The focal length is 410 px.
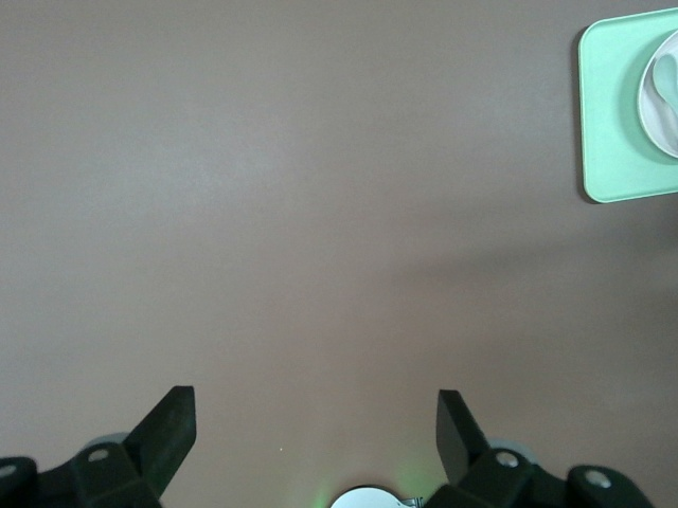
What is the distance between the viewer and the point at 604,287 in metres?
0.674

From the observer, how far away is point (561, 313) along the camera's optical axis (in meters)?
0.681

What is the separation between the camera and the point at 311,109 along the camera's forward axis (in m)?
0.620

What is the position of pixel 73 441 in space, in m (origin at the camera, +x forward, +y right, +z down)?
(0.713, -0.471, 0.322)

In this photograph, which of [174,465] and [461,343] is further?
[461,343]

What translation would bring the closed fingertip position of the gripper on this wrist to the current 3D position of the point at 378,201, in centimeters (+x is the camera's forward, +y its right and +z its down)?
(48.1, 6.7, -15.2)

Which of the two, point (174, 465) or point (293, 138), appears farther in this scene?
point (293, 138)

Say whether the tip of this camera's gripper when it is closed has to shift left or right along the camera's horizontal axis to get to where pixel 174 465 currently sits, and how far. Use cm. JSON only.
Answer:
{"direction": "left", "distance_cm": 4.6}

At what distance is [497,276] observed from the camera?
0.669 m

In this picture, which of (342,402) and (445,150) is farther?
(342,402)

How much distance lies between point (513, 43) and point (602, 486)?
2.173 ft

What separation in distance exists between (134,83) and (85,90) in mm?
75

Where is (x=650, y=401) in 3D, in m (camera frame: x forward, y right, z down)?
(0.711, 0.539, 0.250)

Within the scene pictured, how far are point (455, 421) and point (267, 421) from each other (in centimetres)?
64.9

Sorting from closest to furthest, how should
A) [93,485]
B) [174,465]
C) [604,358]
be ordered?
[93,485], [174,465], [604,358]

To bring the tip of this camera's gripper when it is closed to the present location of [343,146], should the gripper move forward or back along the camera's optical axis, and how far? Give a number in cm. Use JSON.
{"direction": "forward", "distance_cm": 46.6}

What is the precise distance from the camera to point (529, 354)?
0.693 m

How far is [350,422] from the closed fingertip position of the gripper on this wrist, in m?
0.592

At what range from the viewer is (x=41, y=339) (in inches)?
26.75

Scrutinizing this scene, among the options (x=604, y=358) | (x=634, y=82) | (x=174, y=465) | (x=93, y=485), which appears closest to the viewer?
(x=93, y=485)

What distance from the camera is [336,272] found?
665 mm

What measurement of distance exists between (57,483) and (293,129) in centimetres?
58.0

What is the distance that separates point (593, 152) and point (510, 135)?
13.4 cm

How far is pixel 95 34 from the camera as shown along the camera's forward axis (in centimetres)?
59.7

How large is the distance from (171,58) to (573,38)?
0.599 metres

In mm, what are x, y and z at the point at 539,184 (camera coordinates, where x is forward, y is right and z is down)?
(643, 311, -116)

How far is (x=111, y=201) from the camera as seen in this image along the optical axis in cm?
64.1
